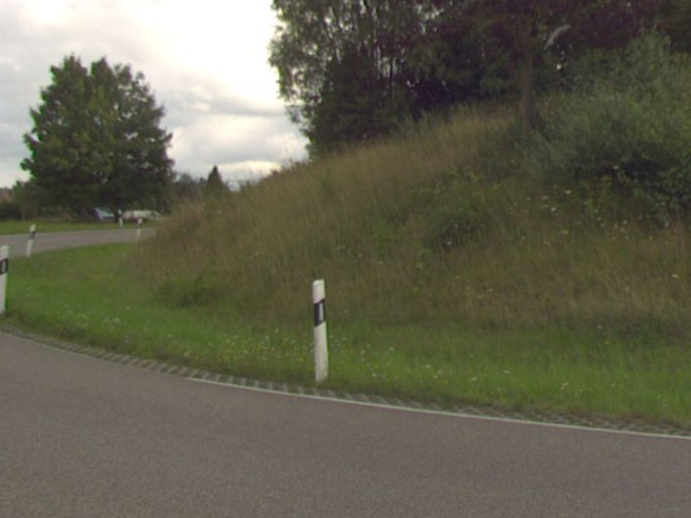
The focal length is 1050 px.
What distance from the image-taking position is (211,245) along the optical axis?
74.5ft

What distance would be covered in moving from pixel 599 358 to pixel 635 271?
2.12 meters

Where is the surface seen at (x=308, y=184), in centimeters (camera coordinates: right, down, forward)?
(-81, -165, 2390)

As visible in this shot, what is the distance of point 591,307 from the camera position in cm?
1341

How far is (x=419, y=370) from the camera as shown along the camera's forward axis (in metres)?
12.4

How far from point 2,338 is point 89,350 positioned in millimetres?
1769

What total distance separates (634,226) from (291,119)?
16441mm

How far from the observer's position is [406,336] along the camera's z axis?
47.8 feet

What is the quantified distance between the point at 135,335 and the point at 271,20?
1674 cm

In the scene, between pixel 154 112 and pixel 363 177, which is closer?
pixel 363 177

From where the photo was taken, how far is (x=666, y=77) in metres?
18.9

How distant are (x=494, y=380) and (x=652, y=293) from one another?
3474 millimetres

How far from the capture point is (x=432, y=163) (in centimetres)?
2150

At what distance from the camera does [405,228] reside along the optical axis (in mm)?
18028

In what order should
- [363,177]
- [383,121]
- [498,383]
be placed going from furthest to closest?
[383,121] > [363,177] > [498,383]

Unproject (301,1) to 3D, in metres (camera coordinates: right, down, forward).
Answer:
(-1.14, -6.66, 27.83)

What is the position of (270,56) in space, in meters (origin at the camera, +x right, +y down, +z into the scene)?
(-2.10, -5.64, 30.05)

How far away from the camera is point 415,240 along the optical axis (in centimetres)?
1733

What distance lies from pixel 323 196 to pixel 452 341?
27.8 ft

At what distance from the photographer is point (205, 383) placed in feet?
37.0

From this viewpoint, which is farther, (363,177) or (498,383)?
(363,177)

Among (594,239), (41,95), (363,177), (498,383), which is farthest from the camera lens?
(41,95)

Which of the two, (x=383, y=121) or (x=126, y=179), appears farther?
(x=126, y=179)
